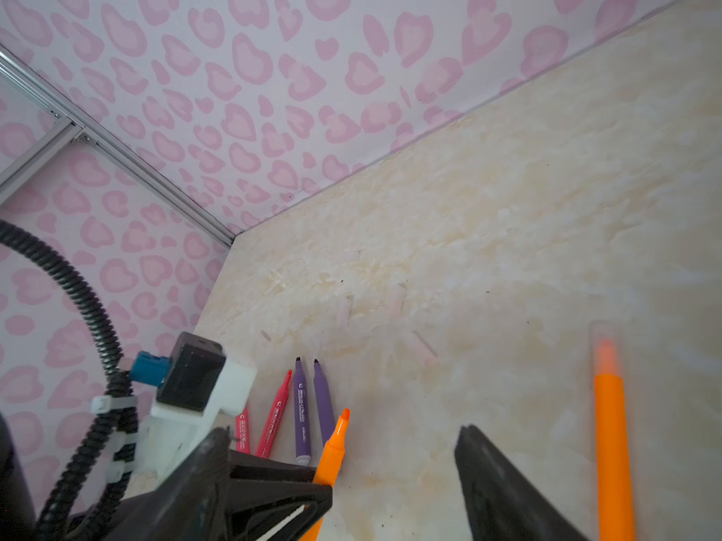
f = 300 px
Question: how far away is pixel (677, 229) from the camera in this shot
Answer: About 9.9 inches

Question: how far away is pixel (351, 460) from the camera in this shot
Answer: About 11.7 inches

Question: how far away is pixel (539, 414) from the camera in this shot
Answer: About 9.4 inches

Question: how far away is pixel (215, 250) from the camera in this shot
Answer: About 32.9 inches

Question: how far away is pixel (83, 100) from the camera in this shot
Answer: About 23.4 inches

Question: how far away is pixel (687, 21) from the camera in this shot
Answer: About 13.8 inches

